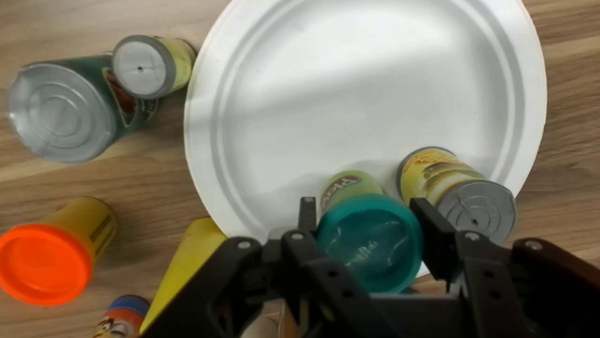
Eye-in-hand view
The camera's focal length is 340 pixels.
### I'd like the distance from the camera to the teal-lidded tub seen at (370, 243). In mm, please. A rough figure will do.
150 mm

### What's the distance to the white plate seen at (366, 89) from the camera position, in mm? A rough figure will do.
214 mm

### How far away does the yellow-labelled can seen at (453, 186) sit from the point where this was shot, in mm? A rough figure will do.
176 mm

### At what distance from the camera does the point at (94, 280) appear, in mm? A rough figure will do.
258 mm

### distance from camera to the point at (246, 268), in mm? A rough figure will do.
107 mm

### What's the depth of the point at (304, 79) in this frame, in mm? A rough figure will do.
210 mm

